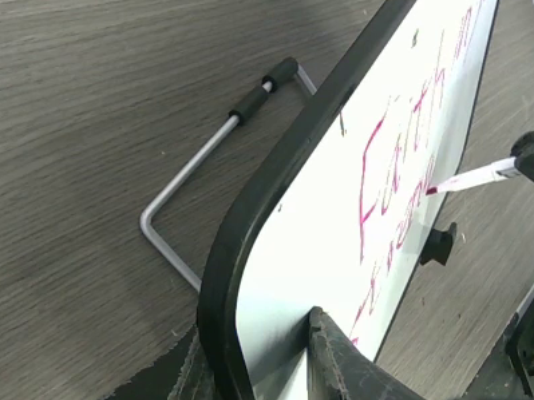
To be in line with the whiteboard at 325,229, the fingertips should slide 16 mm to the right.
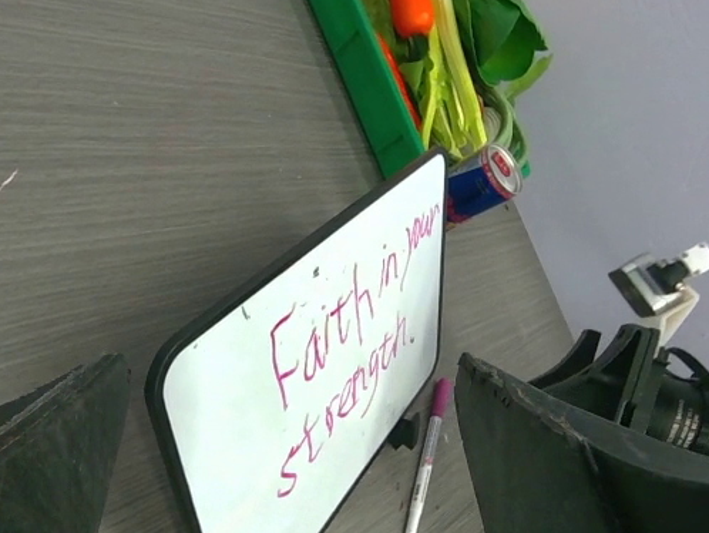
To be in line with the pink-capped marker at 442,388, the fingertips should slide 140 mm to the right.
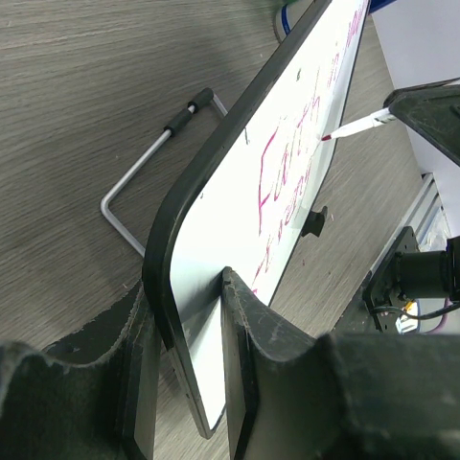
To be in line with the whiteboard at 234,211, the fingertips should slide 16 mm to the right.
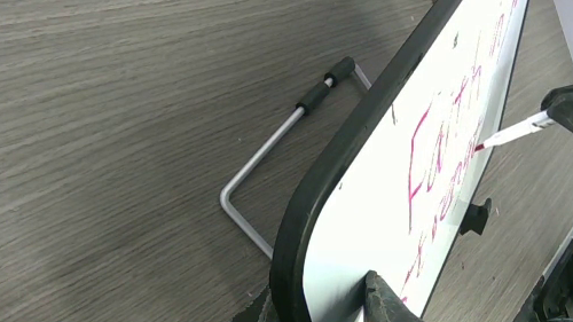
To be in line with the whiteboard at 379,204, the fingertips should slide 16 mm to the right.
